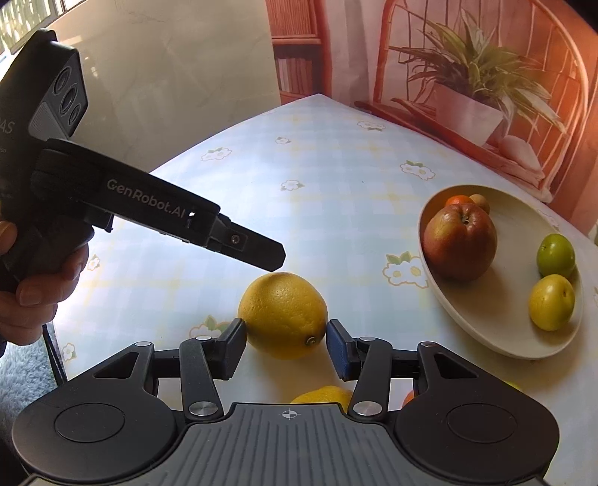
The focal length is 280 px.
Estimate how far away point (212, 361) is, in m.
0.093
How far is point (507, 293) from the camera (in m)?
0.189
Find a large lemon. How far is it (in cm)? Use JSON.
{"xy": [283, 311], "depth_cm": 13.2}
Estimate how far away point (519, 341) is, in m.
0.161
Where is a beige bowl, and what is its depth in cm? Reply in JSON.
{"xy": [489, 307], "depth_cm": 18.6}
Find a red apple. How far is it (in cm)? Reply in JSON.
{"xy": [459, 242], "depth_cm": 17.4}
